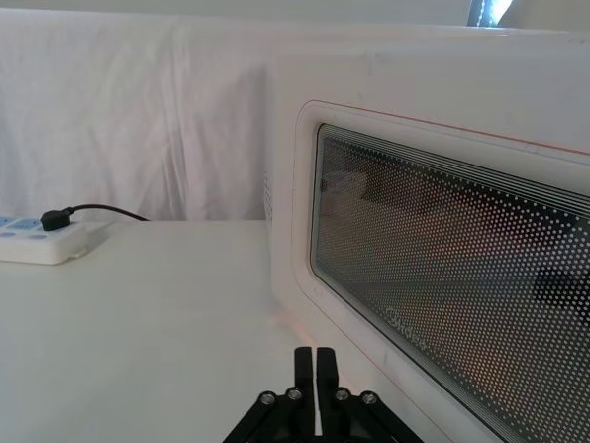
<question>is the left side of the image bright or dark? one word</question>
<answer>Bright</answer>
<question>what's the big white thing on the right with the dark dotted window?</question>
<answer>It's a microwave oven.</answer>
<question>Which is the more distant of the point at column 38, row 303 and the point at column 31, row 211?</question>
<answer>The point at column 31, row 211</answer>
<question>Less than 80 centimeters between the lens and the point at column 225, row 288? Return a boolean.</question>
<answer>True</answer>
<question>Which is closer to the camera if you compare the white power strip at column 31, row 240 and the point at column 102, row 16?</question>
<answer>The white power strip at column 31, row 240</answer>
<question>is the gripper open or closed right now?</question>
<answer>Closed, or nearly so</answer>
